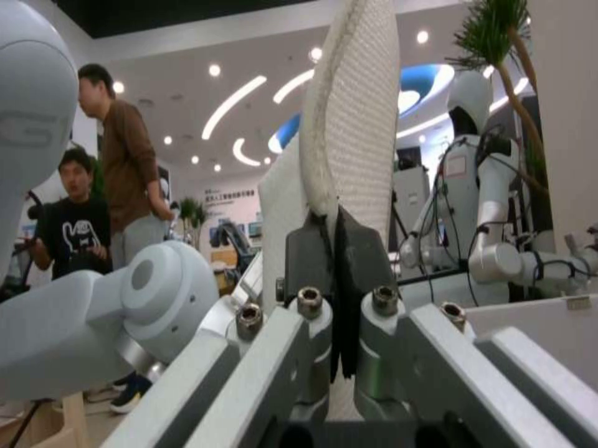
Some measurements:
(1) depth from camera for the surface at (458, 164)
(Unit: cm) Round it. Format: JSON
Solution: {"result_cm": 123}
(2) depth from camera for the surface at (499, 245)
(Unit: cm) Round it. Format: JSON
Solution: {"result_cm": 90}
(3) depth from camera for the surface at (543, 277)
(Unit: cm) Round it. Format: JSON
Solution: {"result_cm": 98}
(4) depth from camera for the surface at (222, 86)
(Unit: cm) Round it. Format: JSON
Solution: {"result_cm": 427}
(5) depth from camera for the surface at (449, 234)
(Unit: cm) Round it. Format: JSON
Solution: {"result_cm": 129}
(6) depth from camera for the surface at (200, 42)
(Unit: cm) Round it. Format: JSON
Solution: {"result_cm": 353}
